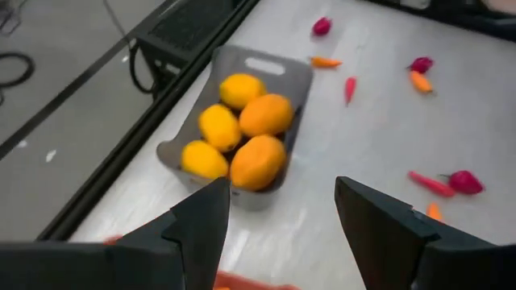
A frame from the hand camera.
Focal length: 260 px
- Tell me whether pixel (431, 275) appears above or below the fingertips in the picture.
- Pixel (431, 275) appears below the fingertips in the picture.
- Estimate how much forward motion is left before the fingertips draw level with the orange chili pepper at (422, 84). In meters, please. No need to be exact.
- 0.35 m in the pointing direction.
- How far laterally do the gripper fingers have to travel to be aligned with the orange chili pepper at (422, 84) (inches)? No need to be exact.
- 10 in to the right, approximately.
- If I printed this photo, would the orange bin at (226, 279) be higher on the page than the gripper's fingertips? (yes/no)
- No.
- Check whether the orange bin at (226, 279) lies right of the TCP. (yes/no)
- no
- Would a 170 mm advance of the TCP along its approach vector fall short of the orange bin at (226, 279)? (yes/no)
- no
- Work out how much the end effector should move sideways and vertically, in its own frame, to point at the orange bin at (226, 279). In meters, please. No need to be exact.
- Go 0.04 m to the left and 0.15 m down.
